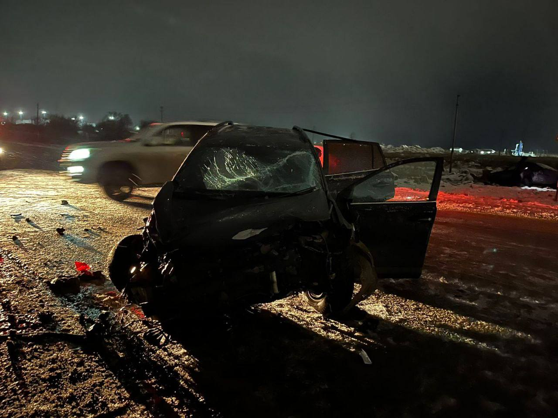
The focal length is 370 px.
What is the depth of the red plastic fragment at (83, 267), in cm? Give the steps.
Edges: (74, 267), (90, 267)
True size ≈ 19.7 cm
Size in pixels = 90 − 74 = 16 px
Depth = focal length × true size ÷ size in pixels = 370 × 19.7 ÷ 16 = 455.6 cm
